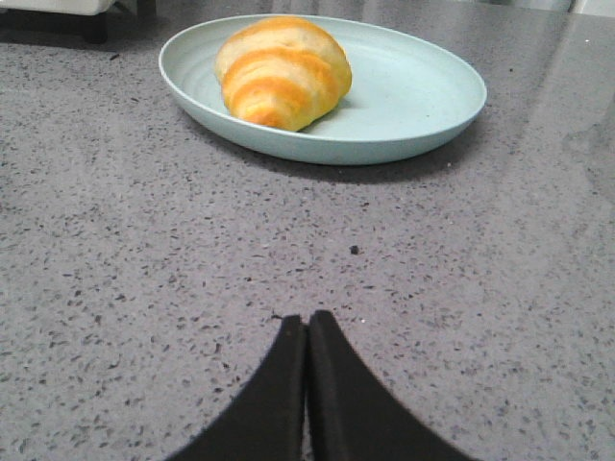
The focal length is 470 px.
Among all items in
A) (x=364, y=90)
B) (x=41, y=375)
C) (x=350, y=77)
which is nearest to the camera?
(x=41, y=375)

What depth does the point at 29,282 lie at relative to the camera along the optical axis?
169mm

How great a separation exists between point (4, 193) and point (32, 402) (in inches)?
4.38

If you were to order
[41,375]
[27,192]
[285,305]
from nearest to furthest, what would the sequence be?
1. [41,375]
2. [285,305]
3. [27,192]

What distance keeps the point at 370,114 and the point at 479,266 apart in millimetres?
137

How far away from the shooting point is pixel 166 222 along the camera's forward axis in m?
0.20

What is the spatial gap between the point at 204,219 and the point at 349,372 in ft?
0.44

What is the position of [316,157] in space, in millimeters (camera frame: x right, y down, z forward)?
(3, -31, 232)

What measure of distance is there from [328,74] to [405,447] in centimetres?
23.8

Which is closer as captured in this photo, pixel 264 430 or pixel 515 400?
pixel 264 430

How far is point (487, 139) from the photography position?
0.961 feet

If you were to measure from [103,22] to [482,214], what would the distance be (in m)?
0.30

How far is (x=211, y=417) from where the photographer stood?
0.447 feet

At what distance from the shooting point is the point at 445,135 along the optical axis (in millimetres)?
242

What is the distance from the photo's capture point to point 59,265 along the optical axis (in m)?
0.18

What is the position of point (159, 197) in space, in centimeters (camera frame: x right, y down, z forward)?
(-6.9, -1.1, 21.5)

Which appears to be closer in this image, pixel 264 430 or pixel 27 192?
pixel 264 430

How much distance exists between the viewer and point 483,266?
199 mm

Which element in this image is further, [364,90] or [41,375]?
[364,90]

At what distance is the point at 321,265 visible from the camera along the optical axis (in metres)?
0.19

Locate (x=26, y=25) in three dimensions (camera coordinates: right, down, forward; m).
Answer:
(-0.216, -0.148, 0.359)

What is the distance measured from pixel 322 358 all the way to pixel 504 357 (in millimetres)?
100

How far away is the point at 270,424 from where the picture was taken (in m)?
0.07
